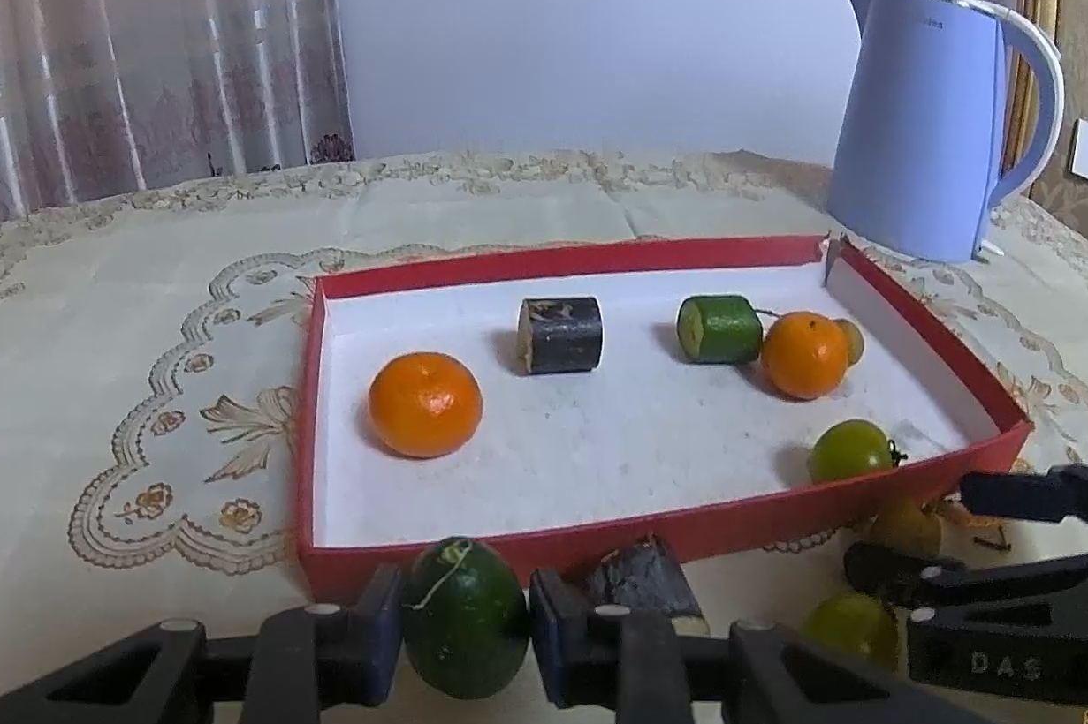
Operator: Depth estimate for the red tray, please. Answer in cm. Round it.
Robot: 20
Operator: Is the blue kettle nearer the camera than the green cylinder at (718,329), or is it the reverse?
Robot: green cylinder
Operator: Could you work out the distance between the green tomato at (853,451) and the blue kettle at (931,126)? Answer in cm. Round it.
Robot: 36
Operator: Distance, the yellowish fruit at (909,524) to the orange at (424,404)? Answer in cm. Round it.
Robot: 19
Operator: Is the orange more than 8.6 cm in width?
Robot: nope
